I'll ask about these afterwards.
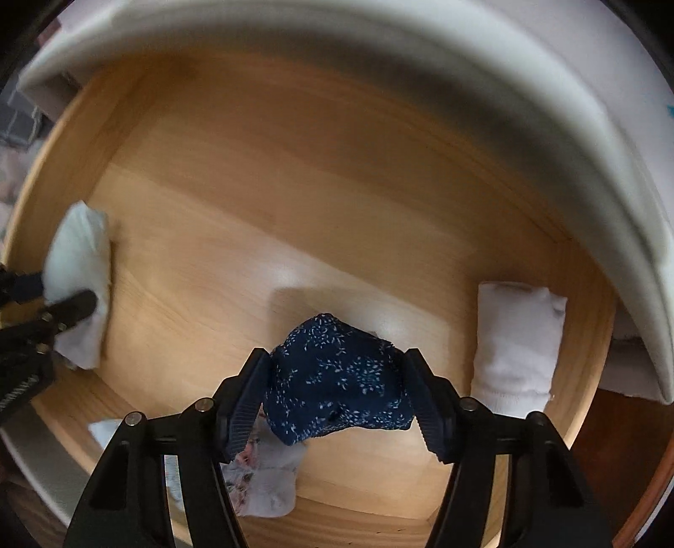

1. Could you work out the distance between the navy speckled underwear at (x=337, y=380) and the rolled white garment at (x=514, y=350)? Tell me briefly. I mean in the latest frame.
That's roughly 11.9 cm.
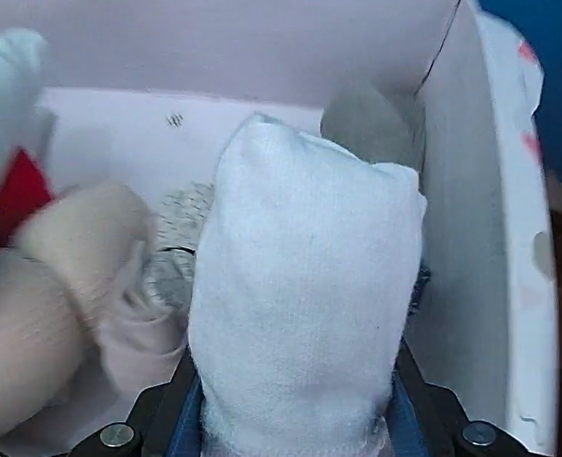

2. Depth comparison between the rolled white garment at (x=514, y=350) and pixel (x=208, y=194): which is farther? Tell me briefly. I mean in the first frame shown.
Pixel (x=208, y=194) is further away.
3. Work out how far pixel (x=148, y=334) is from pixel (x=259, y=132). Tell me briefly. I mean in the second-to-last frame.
That's roughly 16.3 cm.
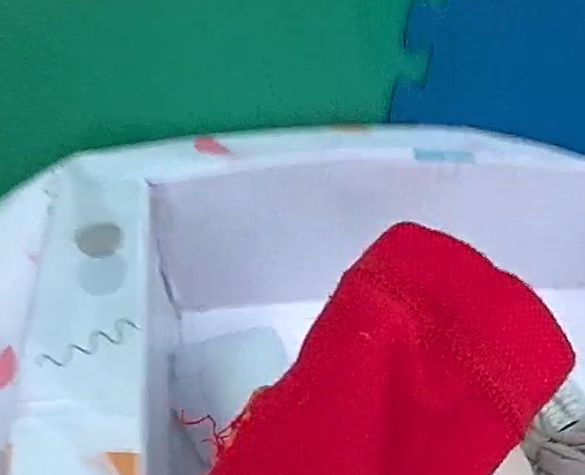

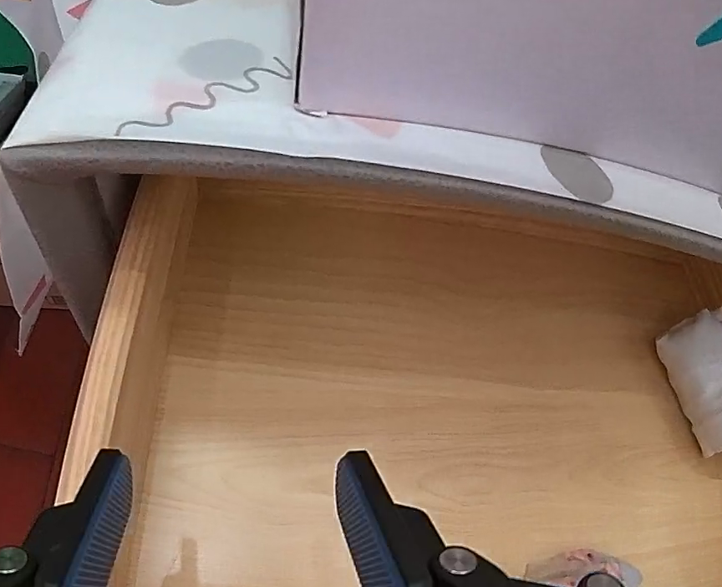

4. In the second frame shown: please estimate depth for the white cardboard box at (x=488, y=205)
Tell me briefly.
14.7 cm.
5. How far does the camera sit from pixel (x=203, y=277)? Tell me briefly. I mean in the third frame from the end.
Somewhere near 9.6 cm.
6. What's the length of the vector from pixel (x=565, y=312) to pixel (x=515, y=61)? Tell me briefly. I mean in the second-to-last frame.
18.4 cm or so.
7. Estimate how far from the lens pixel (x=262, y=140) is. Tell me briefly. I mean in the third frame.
The depth is 41.6 cm.
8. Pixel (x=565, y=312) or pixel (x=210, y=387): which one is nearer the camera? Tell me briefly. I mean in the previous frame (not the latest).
I'd say pixel (x=210, y=387).
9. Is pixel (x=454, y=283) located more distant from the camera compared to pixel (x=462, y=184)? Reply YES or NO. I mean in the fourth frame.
YES
